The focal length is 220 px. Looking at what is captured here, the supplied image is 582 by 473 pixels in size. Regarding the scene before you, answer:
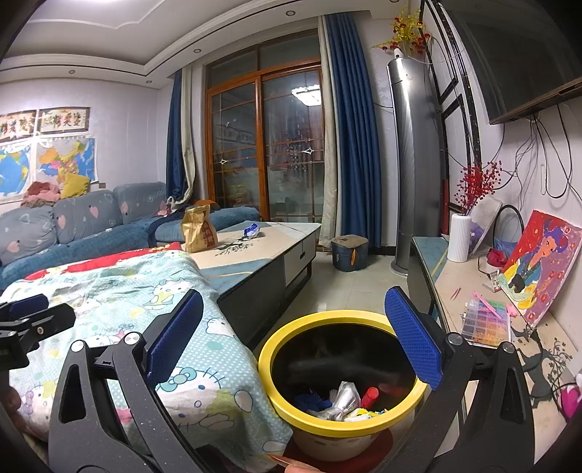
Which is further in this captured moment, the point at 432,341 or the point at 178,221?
the point at 178,221

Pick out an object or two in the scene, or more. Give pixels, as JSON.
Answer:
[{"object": "yellow-rimmed bin", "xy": [338, 429]}]

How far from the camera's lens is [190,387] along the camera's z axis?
0.186 metres

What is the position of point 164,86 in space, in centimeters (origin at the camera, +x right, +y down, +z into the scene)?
(-214.6, -245.7, 275.7)

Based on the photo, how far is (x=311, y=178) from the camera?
2.465 metres

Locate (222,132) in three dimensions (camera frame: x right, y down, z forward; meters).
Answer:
(-0.918, -1.318, 2.690)

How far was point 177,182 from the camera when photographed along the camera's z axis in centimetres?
258.3

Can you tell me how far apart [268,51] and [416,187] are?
2433 mm

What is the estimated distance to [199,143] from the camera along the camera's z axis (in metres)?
2.683

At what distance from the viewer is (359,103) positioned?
173.1 centimetres

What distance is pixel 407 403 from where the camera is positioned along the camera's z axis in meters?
0.187

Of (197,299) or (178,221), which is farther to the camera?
(178,221)

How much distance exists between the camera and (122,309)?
1.060 ft

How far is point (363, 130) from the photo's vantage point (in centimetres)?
178.9

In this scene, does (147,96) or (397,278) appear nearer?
(397,278)

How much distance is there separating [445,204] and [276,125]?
2010 millimetres

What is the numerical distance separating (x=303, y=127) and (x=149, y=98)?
2.757m

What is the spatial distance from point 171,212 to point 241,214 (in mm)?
1061
